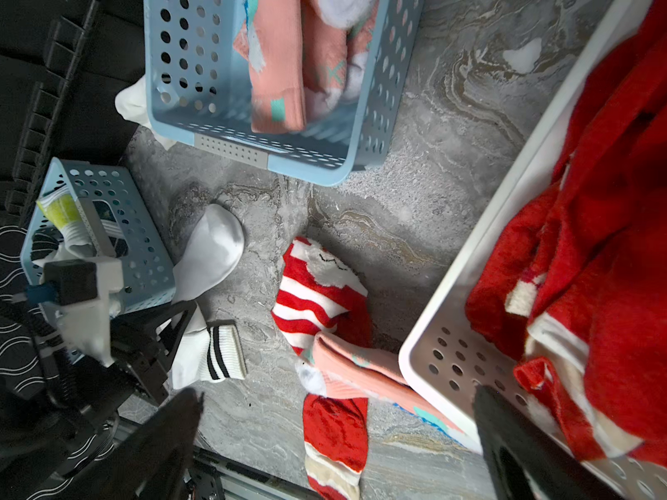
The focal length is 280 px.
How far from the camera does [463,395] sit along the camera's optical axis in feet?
0.56

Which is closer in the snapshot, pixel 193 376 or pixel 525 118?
pixel 525 118

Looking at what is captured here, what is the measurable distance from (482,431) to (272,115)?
0.23 metres

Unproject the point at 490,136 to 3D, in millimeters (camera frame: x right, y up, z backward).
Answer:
(113, 76, -197)

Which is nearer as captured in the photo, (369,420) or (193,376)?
(369,420)

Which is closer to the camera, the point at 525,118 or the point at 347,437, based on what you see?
the point at 525,118

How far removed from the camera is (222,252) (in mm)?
363

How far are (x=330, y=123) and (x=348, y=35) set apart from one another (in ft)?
0.21

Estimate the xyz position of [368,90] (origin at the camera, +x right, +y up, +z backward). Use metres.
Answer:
(0.019, 0.082, -0.153)

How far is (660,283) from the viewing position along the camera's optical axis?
0.10 metres

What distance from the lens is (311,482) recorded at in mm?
357

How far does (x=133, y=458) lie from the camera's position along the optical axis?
0.07 m

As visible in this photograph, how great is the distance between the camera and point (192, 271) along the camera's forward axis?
0.40m

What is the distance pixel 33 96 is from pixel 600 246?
0.49m

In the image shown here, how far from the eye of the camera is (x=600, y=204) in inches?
5.10

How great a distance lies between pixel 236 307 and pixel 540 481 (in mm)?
354

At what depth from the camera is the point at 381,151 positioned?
21.8 centimetres
